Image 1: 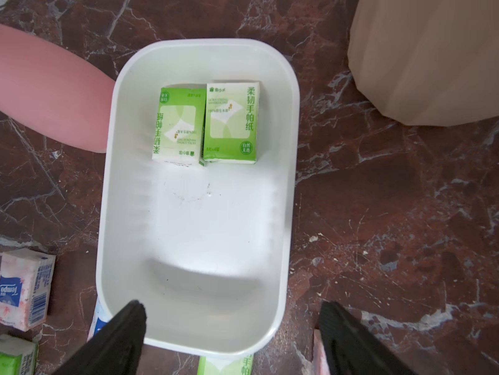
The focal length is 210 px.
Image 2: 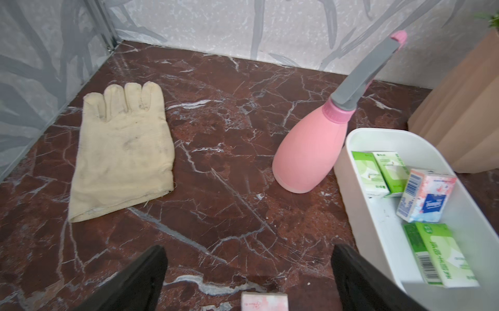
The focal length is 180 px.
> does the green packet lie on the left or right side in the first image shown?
left
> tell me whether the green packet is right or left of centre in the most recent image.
right
